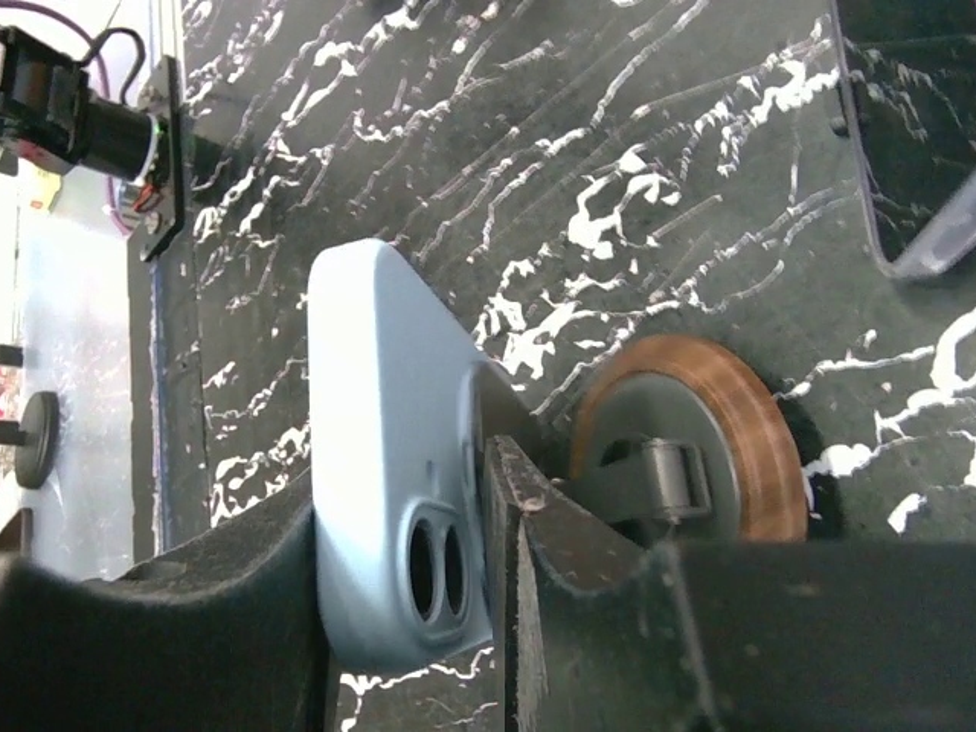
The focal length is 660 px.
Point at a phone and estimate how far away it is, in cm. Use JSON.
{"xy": [961, 90], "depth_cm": 11.1}
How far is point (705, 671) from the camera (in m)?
0.033
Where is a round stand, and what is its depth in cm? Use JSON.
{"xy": [40, 418], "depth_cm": 73.0}
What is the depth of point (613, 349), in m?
0.241
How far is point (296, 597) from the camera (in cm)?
9.0
